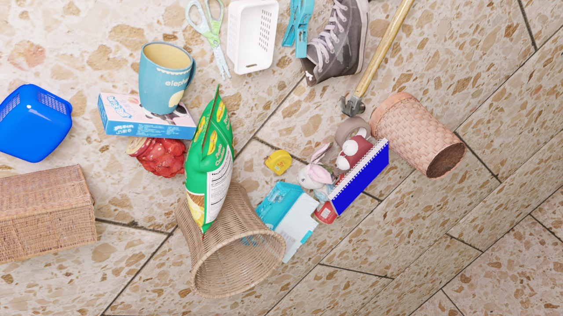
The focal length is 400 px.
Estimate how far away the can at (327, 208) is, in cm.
119.7
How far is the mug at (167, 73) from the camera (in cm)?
70.2
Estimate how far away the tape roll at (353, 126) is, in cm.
106.3
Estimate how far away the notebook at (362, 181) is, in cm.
107.3
